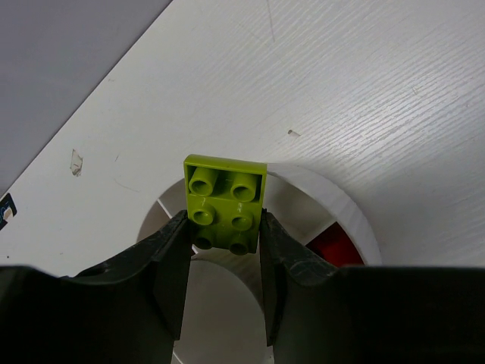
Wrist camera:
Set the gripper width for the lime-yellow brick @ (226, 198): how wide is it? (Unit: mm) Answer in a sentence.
The lime-yellow brick @ (226, 198) has a width of 33 millimeters.
